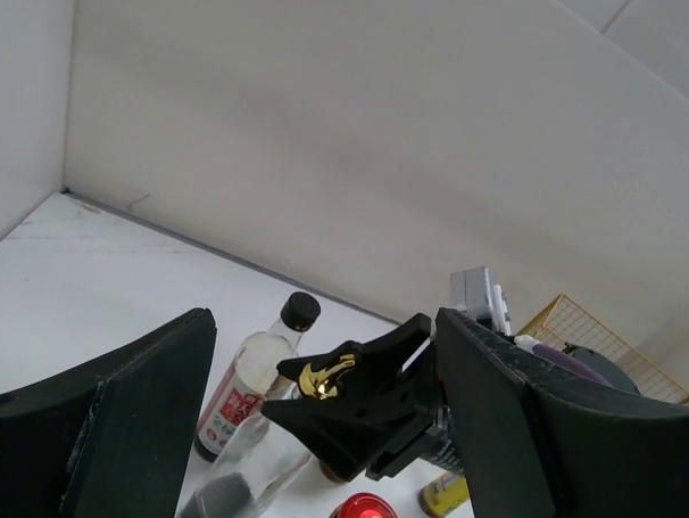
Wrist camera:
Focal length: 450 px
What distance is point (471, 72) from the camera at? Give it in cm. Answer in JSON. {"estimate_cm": 61.5}
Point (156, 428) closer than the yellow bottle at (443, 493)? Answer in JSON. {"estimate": true}
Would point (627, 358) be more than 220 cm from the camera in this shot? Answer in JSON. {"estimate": false}
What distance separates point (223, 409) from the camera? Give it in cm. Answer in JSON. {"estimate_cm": 44.0}
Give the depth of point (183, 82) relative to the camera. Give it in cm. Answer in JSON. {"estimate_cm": 60.6}
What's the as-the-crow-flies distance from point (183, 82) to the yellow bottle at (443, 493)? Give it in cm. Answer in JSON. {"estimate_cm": 64.2}
